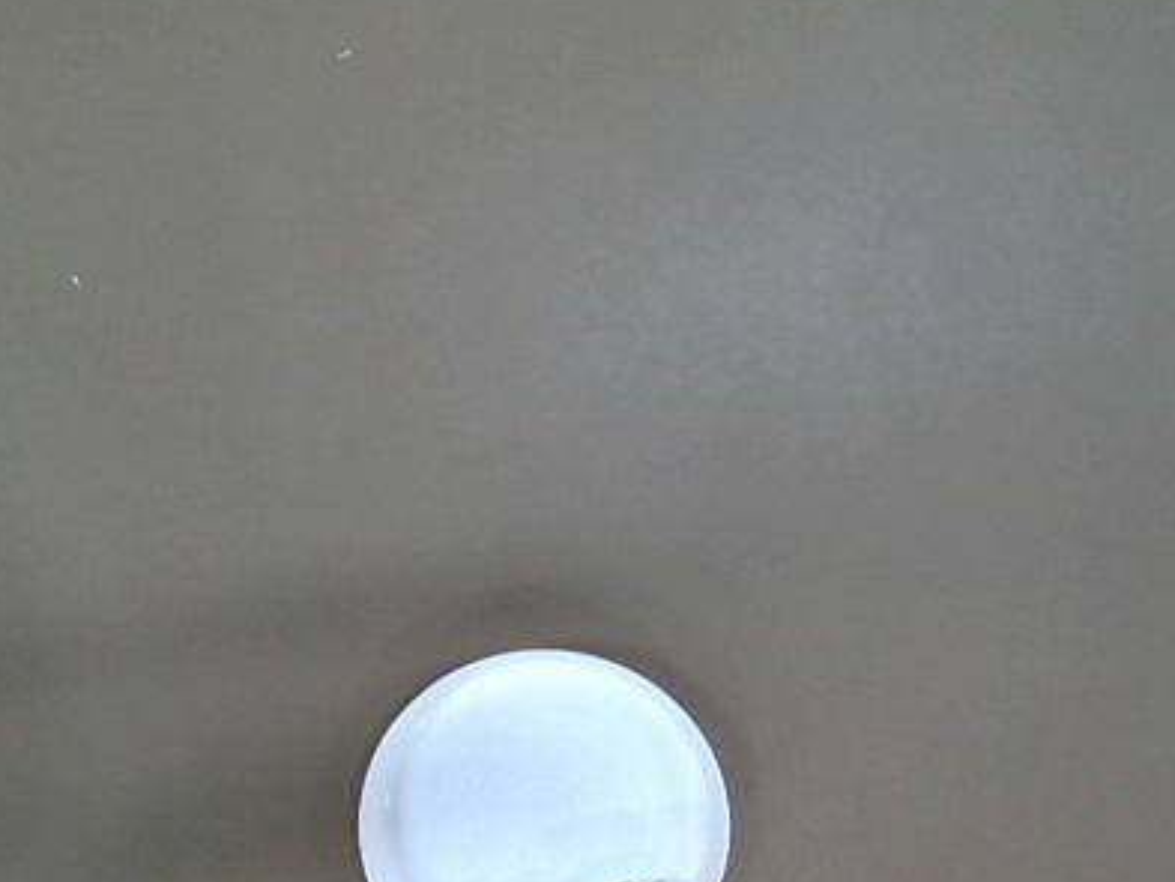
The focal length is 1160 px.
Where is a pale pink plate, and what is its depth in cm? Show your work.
Location: (518, 790)
Endpoints: (357, 828), (731, 828)
Apparent size = 731 - 357 = 374 px
Real size ~ 18.6 cm
Distance = focal length * real size / apparent size = 1160 * 18.6 / 374 = 57.7 cm
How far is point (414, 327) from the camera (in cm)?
55.4
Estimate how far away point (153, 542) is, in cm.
56.7
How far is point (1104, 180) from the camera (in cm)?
54.8
